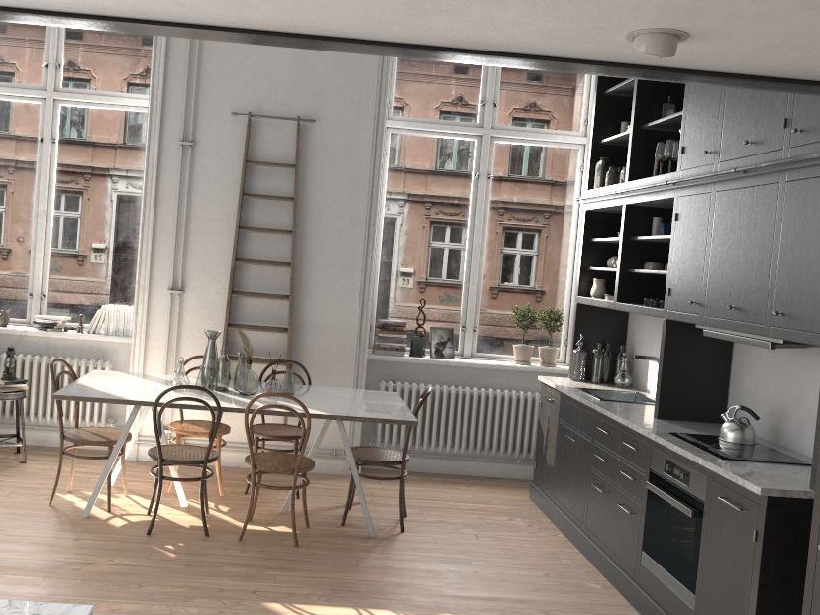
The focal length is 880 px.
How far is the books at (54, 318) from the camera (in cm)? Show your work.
Opposite edges: (33, 319), (71, 320)
Physical size ≈ 30.7 cm
Size in pixels = √((71 − 33)² + (320 − 319)²) = 38 px
Depth = focal length × physical size / size in pixels = 880 × 30.7 / 38 = 710.9 cm
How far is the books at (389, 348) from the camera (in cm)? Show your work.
Opposite edges: (374, 346), (405, 348)
Physical size ≈ 26.5 cm
Size in pixels = √((405 − 374)² + (348 − 346)²) = 31 px
Depth = focal length × physical size / size in pixels = 880 × 26.5 / 31 = 752.3 cm
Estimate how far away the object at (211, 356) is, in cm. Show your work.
Opposite edges: (213, 329), (207, 388)
Physical size ≈ 40.4 cm
Size in pixels = √((213 − 207)² + (388 − 329)²) = 59 px
Depth = focal length × physical size / size in pixels = 880 × 40.4 / 59 = 602.6 cm
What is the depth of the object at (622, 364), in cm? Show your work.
Opposite edges: (624, 346), (617, 386)
Physical size ≈ 30.7 cm
Size in pixels = √((624 − 617)² + (386 − 346)²) = 41 px
Depth = focal length × physical size / size in pixels = 880 × 30.7 / 41 = 658.9 cm
